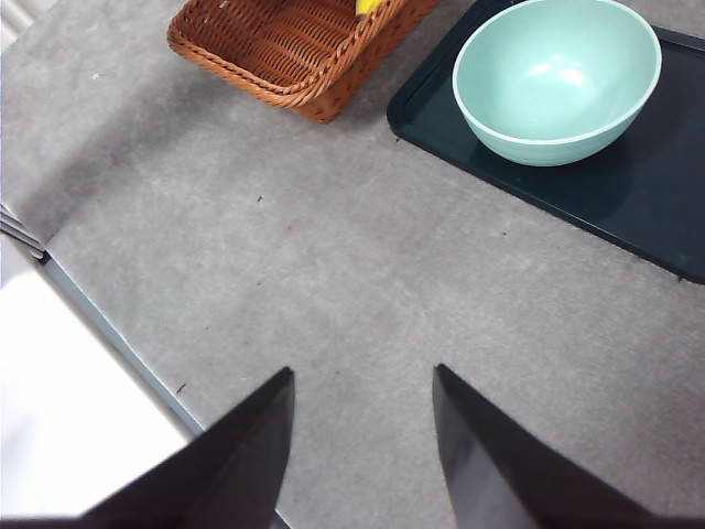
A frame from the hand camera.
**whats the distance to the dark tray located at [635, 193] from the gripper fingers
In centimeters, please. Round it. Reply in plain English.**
The distance from the fingertips to the dark tray is 27 cm.

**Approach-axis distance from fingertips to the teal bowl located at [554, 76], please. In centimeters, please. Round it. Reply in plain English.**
The axial distance from the jaws to the teal bowl is 28 cm.

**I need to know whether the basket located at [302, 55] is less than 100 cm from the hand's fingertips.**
Yes.

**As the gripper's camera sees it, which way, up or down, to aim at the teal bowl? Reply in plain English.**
Pointing the TCP at the teal bowl means moving it in the image up.

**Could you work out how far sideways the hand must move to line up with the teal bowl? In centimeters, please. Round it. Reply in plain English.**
The TCP must translate sideways to align with the teal bowl, by 14 cm right.

